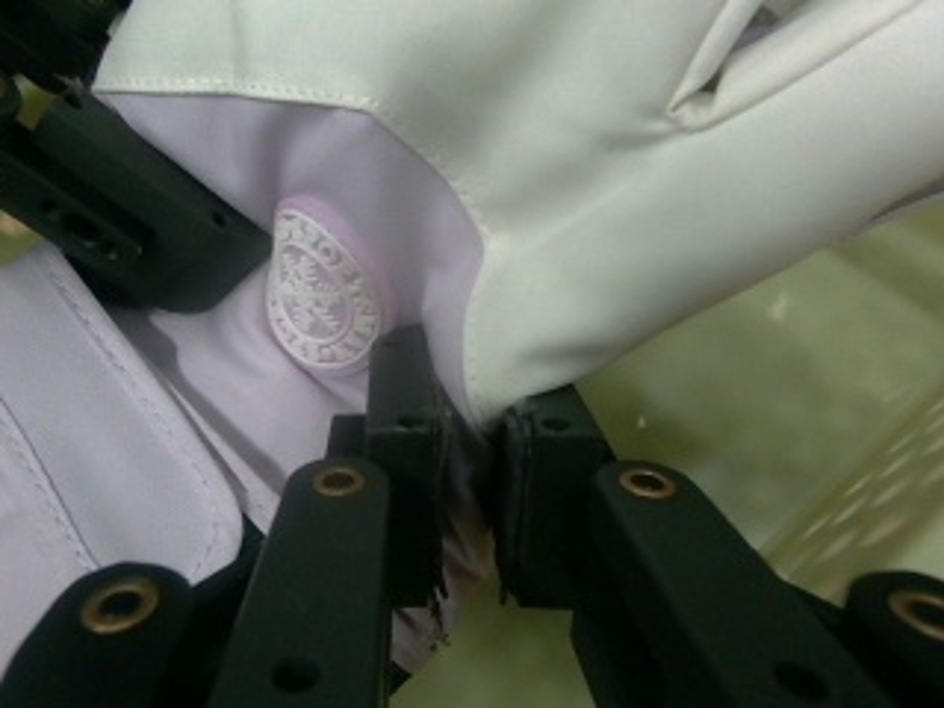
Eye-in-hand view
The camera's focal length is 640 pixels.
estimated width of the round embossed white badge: 2 cm
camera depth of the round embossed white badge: 11 cm
